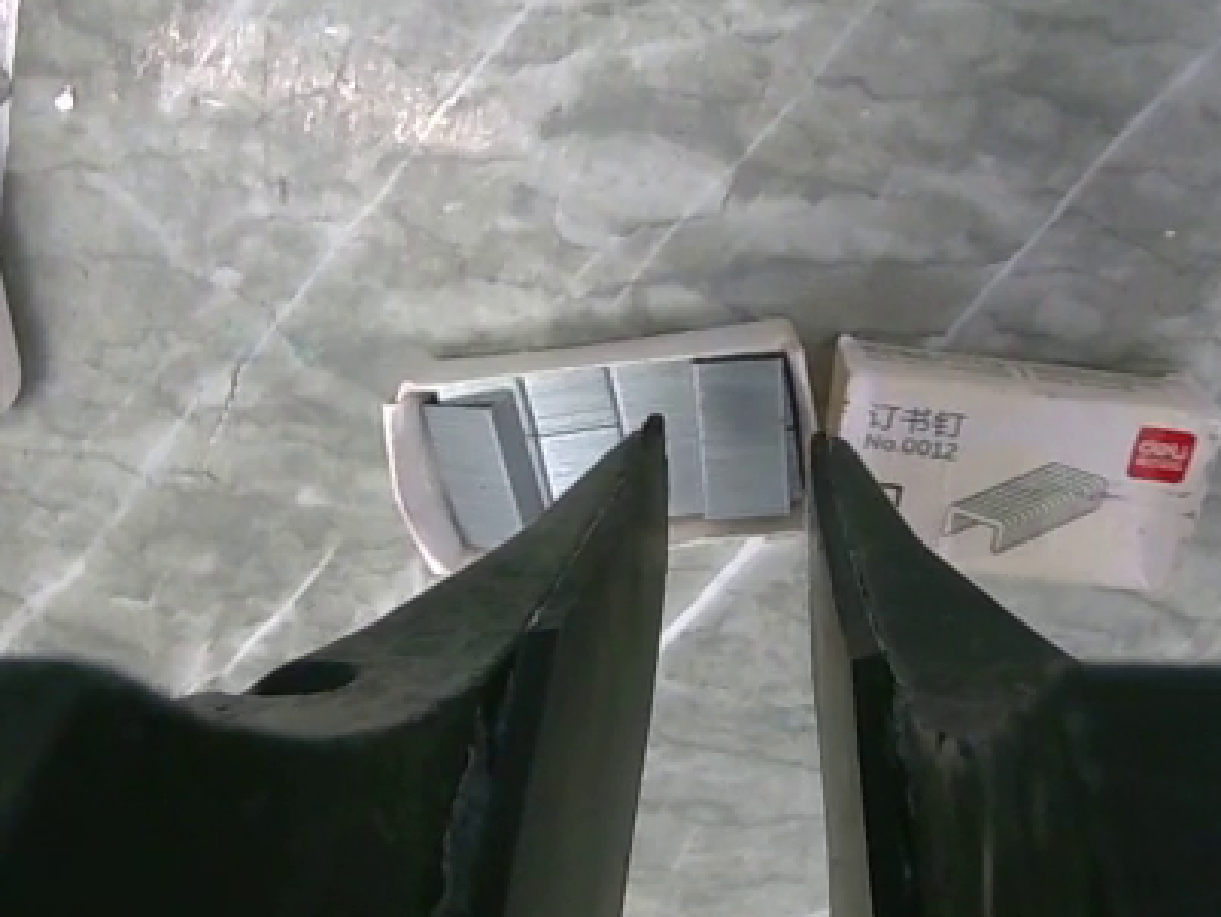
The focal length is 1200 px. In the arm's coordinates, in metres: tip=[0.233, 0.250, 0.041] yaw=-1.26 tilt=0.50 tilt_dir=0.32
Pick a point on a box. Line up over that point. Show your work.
Box: at (1028, 466)
Going straight down, the gripper lands at: (740, 379)
Offset right in the image: about 0.041 m
Offset up in the image: about -0.010 m
Image right, in the arm's axes = (cos(yaw), sin(yaw)) = (cos(-1.26), sin(-1.26)) = (0.306, -0.952)
Image up, in the arm's axes = (-sin(yaw), cos(yaw)) = (0.952, 0.306)
Move = offset right * image right + offset up * image up = 0.041 * (0.306, -0.952) + (-0.010) * (0.952, 0.306) = (0.003, -0.042) m
Goal = tip + move = (0.233, 0.250) + (0.003, -0.042) = (0.236, 0.208) m
Length of the move = sqrt(0.003^2 + (-0.042)^2) = 0.042 m
Already lined up (within 0.02 m)? 0.042 >= 0.02, so no
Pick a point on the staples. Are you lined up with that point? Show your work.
Staples: at (557, 429)
Going straight down, the gripper lands at: (740, 379)
Offset right in the image: about -0.027 m
Offset up in the image: about -0.010 m
Image right, in the arm's axes = (cos(yaw), sin(yaw)) = (cos(-1.26), sin(-1.26)) = (0.306, -0.952)
Image up, in the arm's axes = (-sin(yaw), cos(yaw)) = (0.952, 0.306)
Move = offset right * image right + offset up * image up = -0.027 * (0.306, -0.952) + (-0.010) * (0.952, 0.306) = (-0.018, 0.023) m
Goal = tip + move = (0.233, 0.250) + (-0.018, 0.023) = (0.215, 0.273) m
Length of the move = sqrt((-0.018)^2 + 0.023^2) = 0.029 m
Lined up (within 0.02 m)? 0.029 >= 0.02, so no
